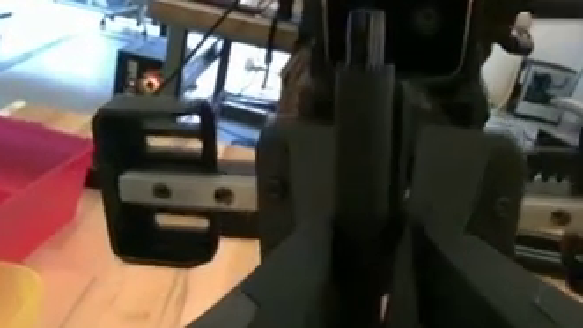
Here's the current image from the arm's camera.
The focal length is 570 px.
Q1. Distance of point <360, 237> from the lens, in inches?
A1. Around 3.8 inches

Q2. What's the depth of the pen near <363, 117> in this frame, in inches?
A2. Around 3.8 inches

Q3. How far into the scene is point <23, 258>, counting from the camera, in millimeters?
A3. Around 437 millimeters

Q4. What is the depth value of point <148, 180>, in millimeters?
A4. Around 186 millimeters

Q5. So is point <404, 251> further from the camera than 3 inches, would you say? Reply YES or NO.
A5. YES

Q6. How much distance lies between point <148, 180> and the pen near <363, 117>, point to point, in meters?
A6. Around 0.108 meters

